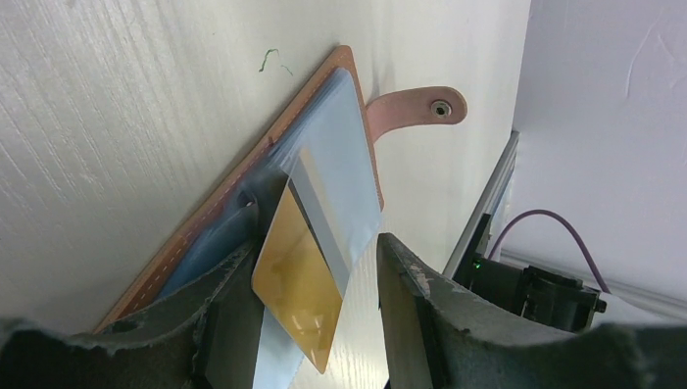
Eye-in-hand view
Distance from camera to the spot at pixel (x=166, y=272): does it exceed 200 mm? Nope.
Distance from camera to the spot at pixel (x=618, y=198): does it exceed 1000 mm? Nope.
Distance from camera to the spot at pixel (x=156, y=265): does it exceed 280 mm? Nope.
